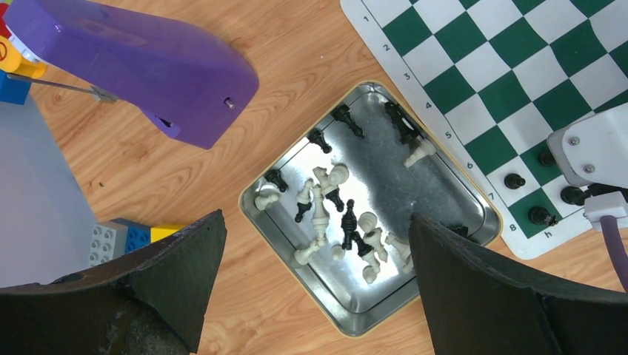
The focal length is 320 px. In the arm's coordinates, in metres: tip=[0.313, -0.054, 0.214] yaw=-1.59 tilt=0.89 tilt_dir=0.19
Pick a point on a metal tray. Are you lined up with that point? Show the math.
Metal tray: at (393, 190)
Going straight down, the gripper lands at: (362, 192)
Error right in the picture ≈ 0.033 m
Error up in the picture ≈ 0.003 m
Picture right, in the arm's axes = (cos(yaw), sin(yaw)) = (cos(-1.59), sin(-1.59)) = (-0.019, -1.000)
Picture up, in the arm's axes = (-sin(yaw), cos(yaw)) = (1.000, -0.019)
Move = error right × picture right + error up × picture up = 0.033 × (-0.019, -1.000) + 0.003 × (1.000, -0.019) = (0.002, -0.033) m
Target = tip + move = (0.313, -0.054) + (0.002, -0.033) = (0.315, -0.087) m
Length of the move = √(0.002² + (-0.033)²) = 0.033 m
Lined up (within 0.02 m)? 0.033 ≥ 0.02, so no
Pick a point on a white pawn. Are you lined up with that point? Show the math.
White pawn: at (262, 200)
Going straight down, the gripper lands at: (362, 192)
Error right in the picture ≈ -0.106 m
Error up in the picture ≈ -0.011 m
Picture right, in the arm's axes = (cos(yaw), sin(yaw)) = (cos(-1.59), sin(-1.59)) = (-0.019, -1.000)
Picture up, in the arm's axes = (-sin(yaw), cos(yaw)) = (1.000, -0.019)
Move = error right × picture right + error up × picture up = -0.106 × (-0.019, -1.000) + (-0.011) × (1.000, -0.019) = (-0.009, 0.106) m
Target = tip + move = (0.313, -0.054) + (-0.009, 0.106) = (0.304, 0.052) m
Length of the move = √((-0.009)² + 0.106²) = 0.106 m
Lined up (within 0.02 m)? 0.106 ≥ 0.02, so no
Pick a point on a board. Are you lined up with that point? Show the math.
Board: at (506, 68)
Going straight down, the gripper lands at: (362, 192)
Error right in the picture ≈ 0.138 m
Error up in the picture ≈ 0.125 m
Picture right, in the arm's axes = (cos(yaw), sin(yaw)) = (cos(-1.59), sin(-1.59)) = (-0.019, -1.000)
Picture up, in the arm's axes = (-sin(yaw), cos(yaw)) = (1.000, -0.019)
Move = error right × picture right + error up × picture up = 0.138 × (-0.019, -1.000) + 0.125 × (1.000, -0.019) = (0.122, -0.140) m
Target = tip + move = (0.313, -0.054) + (0.122, -0.140) = (0.435, -0.194) m
Length of the move = √(0.122² + (-0.140)²) = 0.186 m
Lined up (within 0.02 m)? 0.186 ≥ 0.02, so no
